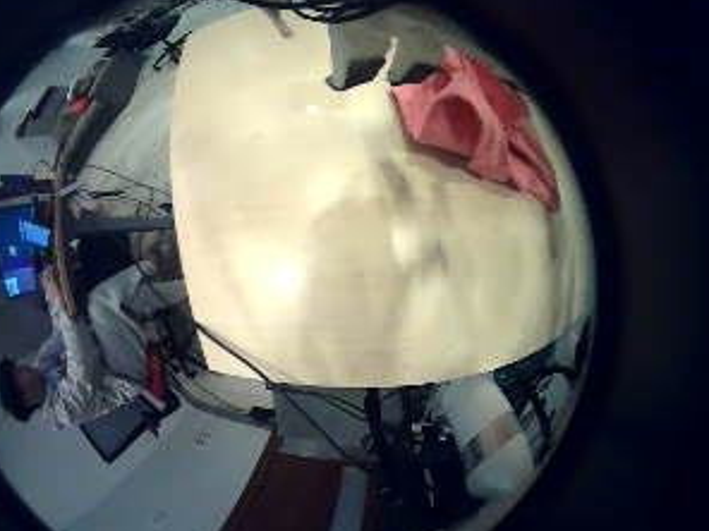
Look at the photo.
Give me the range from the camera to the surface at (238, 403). 1.017 m
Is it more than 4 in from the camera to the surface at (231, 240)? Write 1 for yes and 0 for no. 1
